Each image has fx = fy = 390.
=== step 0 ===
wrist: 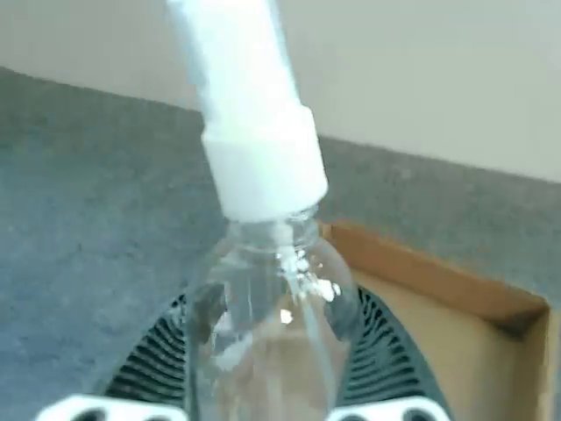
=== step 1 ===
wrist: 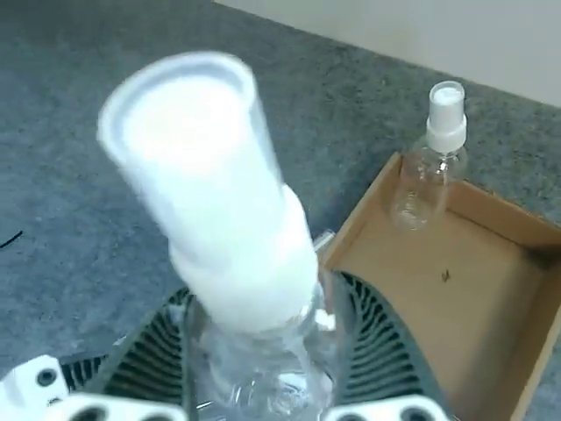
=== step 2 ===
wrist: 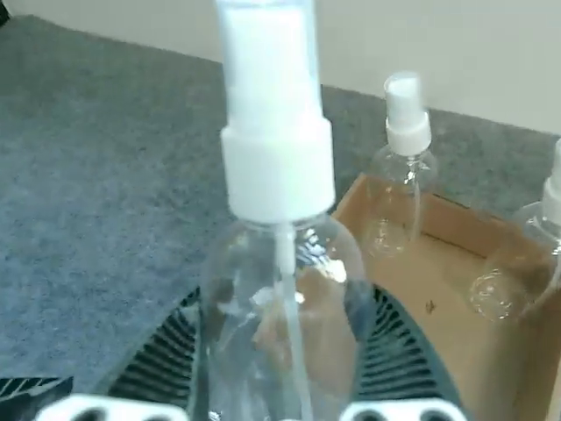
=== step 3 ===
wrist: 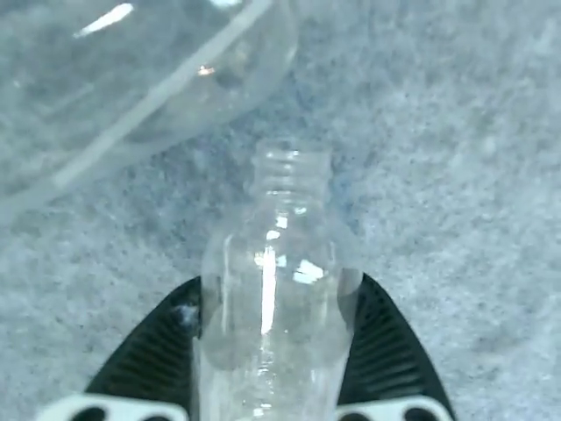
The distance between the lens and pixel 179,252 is 4.9 inches.
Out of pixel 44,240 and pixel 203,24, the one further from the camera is pixel 44,240.
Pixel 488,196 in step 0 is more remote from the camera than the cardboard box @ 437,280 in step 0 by 3.0 inches.
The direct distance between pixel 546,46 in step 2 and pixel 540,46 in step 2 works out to 0.2 inches.
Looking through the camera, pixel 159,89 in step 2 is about 17.4 inches away.
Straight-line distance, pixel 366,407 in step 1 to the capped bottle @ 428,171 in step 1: 8.5 inches.
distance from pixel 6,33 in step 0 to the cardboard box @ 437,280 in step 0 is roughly 22.6 inches
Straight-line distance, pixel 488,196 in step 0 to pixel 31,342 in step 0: 14.9 inches.
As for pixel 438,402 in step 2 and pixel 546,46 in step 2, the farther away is pixel 546,46 in step 2.
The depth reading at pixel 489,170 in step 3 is 4.3 inches.
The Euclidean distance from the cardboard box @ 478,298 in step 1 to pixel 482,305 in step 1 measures 0.2 inches.
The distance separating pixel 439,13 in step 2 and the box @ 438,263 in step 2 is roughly 8.2 inches.
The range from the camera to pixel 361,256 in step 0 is 11.5 inches.
